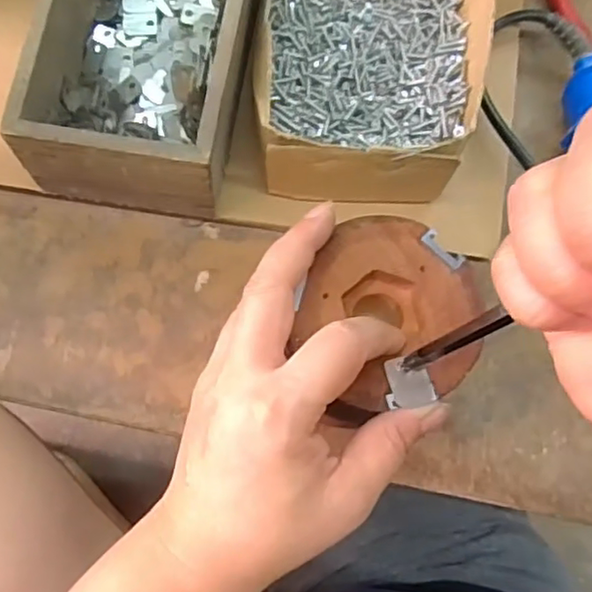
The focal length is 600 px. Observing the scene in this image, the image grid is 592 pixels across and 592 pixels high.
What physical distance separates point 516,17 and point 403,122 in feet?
0.381

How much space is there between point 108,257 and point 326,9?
188 mm

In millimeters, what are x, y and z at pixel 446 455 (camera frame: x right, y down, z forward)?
(77, 86, 326)

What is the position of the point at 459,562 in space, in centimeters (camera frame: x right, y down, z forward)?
(9.9, 16.8, 37.8)

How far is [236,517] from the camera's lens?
200 mm

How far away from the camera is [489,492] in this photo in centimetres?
32.2

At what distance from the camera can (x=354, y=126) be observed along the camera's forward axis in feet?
1.073

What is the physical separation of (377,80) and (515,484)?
0.225 m

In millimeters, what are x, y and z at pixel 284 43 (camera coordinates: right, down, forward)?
(-9, -136, 342)

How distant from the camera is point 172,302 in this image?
1.102 feet

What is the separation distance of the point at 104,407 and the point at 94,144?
0.451ft

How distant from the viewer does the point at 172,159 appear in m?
0.280

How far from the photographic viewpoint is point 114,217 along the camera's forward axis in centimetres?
34.7

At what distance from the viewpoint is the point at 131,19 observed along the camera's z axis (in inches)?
13.94

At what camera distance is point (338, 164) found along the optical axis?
305 mm

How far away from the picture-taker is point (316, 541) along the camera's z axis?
205mm
